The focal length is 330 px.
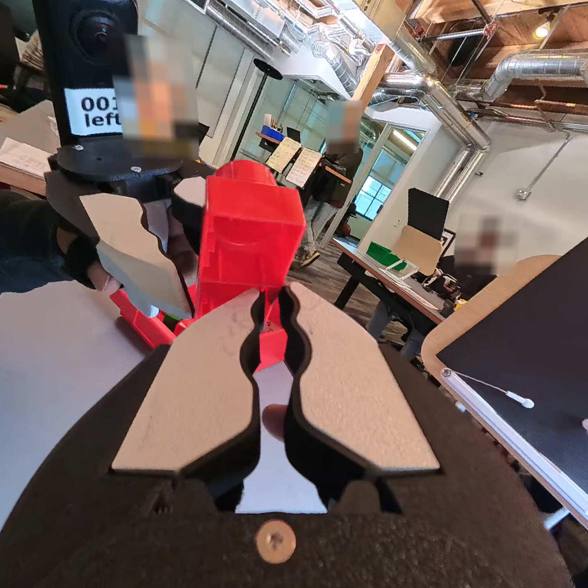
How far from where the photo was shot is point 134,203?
174mm

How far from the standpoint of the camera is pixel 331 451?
0.214ft

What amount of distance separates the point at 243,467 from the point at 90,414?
0.037 metres

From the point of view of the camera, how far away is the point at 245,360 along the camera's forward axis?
92 millimetres

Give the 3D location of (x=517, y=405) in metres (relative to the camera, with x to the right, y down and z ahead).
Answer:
(0.260, 0.133, 0.394)

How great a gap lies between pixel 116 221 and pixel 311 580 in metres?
0.166

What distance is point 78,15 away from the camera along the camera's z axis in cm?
15.6

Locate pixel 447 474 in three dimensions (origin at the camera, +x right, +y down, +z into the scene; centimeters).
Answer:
(2.9, 3.5, 6.2)

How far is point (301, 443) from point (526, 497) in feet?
0.137

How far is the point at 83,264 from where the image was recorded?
0.665 ft

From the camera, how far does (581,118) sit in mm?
4043

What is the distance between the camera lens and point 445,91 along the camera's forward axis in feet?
13.529

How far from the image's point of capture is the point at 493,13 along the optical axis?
332.1 centimetres

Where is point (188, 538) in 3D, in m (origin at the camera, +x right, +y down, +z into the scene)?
(-0.016, 0.038, 0.047)

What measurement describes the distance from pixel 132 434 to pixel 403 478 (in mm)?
56

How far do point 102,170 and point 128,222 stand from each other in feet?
0.155

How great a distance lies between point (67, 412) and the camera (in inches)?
11.78

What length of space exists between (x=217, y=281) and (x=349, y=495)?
7.9cm
